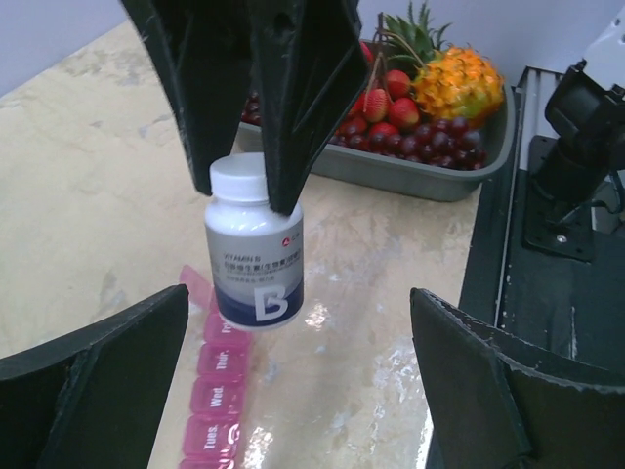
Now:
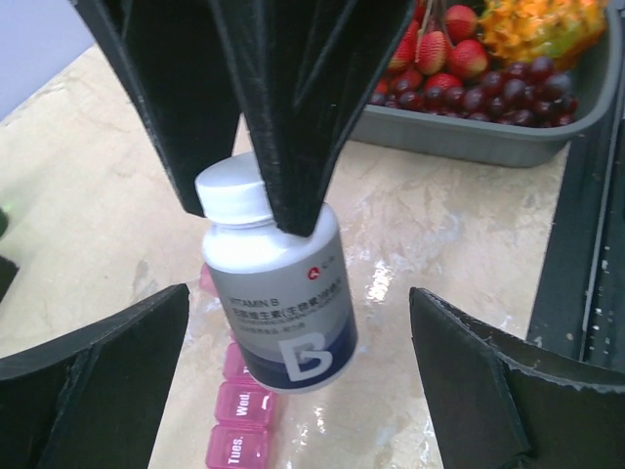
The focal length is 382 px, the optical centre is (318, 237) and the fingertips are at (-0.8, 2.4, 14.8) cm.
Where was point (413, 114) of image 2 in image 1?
[361, 153]
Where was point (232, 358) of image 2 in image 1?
[205, 357]
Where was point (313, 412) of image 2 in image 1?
[280, 404]
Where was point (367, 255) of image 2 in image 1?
[323, 269]
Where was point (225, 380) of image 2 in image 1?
[199, 376]
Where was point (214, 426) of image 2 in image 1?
[190, 417]
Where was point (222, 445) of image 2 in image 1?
[198, 433]
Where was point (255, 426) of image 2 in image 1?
[228, 415]
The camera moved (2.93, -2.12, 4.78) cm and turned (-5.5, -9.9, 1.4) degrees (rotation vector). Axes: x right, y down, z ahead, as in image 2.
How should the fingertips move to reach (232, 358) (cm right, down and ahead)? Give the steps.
Same point in image 1: (205, 357)
Lens distortion: small
Corrected for the turn = (205, 357) rotated by (5.5, 9.9, -1.4) degrees = (278, 316)
Parallax in x = 278 - 232 = 46 px
Pixels from centre = 278 - 318 = -40 px
Depth = (focal length × move right - pixels from centre × move ahead) / parallax = (382 × 2.93 - (-40) × 4.78) / 46 = (1119.26 - (-191.2)) / 46 = 1310.46 / 46 = 28.5 cm
Right of the camera = (x - centre x) × depth / focal length = (232 - 318) × 28.5 / 382 = -6.4 cm
Down from the camera = (y - centre y) × depth / focal length = (358 - 237) × 28.5 / 382 = 9.0 cm
Offset = (right, down, depth) - fingertips = (-6.4, 9.0, 28.5) - (-0.8, 2.4, 14.8) = (-5.6, 6.6, 13.7) cm
Would closing now pinch that exact spot? no
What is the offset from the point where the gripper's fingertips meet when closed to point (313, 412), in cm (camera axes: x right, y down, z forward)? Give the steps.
Same point in image 1: (280, 404)
Lens distortion: small
Corrected for the turn = (280, 404) rotated by (5.5, 9.9, -1.4) degrees = (350, 362)
Parallax in y = 362 - 412 = -50 px
Pixels from centre = 362 - 237 = 125 px
Depth = (focal length × move down - pixels from centre × move ahead) / parallax = (382 × (-2.12) - 125 × 4.78) / (-50) = (-809.84 - 597.5) / (-50) = -1407.34 / (-50) = 28.1 cm
Right of the camera = (x - centre x) × depth / focal length = (313 - 318) × 28.1 / 382 = -0.4 cm
Down from the camera = (y - centre y) × depth / focal length = (412 - 237) × 28.1 / 382 = 12.9 cm
Offset = (right, down, depth) - fingertips = (-0.4, 12.9, 28.1) - (-0.8, 2.4, 14.8) = (0.4, 10.5, 13.3) cm
Would closing now pinch that exact spot? no
